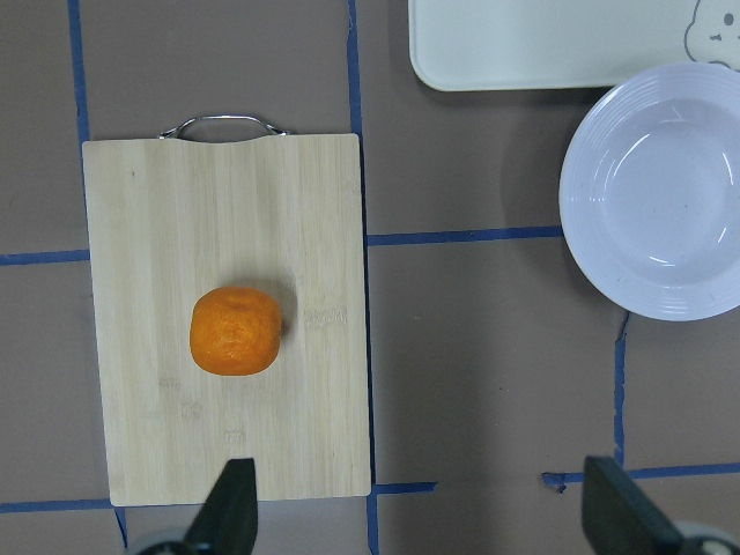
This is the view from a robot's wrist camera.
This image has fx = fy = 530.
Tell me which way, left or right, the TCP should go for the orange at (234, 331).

left

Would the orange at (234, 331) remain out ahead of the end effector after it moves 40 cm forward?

no

